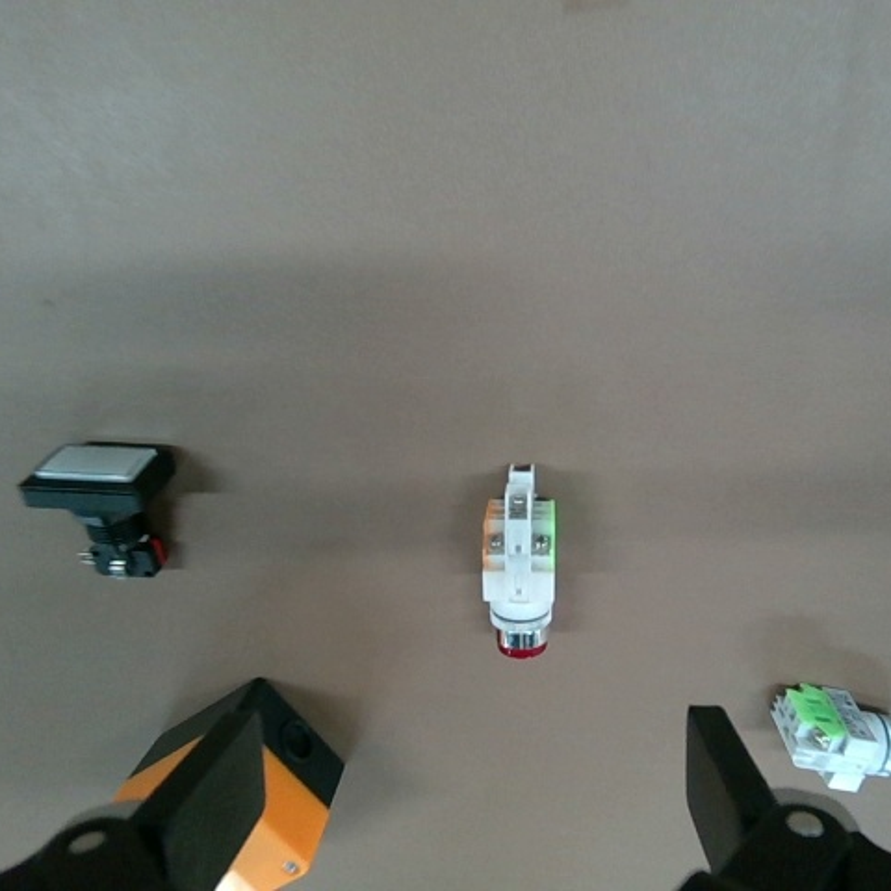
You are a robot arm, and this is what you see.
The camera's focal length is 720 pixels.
Robot self-check: advance 20 centimetres in gripper direction; still short of the red-capped white push-button @ x=520, y=565?
Answer:
no
Aligning with the red-capped white push-button @ x=520, y=565. Lateral correction? Vertical correction, in cm? No need to be exact. Positive means right and up.
Answer:
[+1, +1]
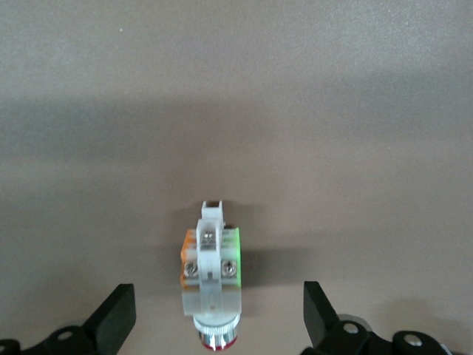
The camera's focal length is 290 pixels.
Aligning with the button @ x=210, y=274. Lateral correction? Vertical correction, in cm? No need to be exact. Positive means right and up.
Answer:
[+0, +2]
